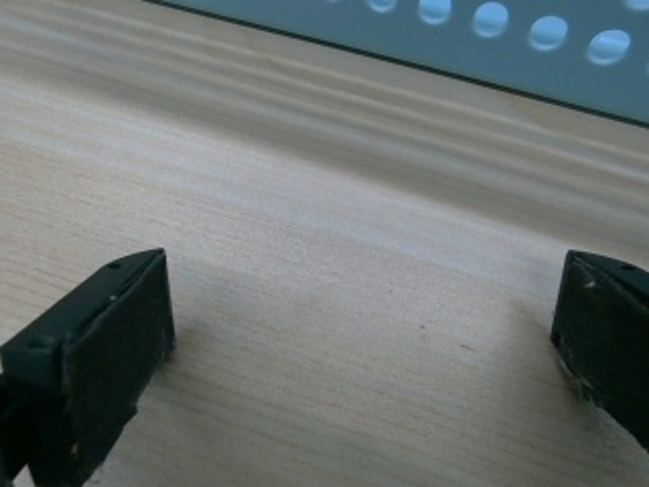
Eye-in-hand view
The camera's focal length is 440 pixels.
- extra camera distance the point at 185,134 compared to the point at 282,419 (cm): 3.6
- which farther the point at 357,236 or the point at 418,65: point at 418,65
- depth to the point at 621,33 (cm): 10.7
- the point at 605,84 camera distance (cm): 11.9
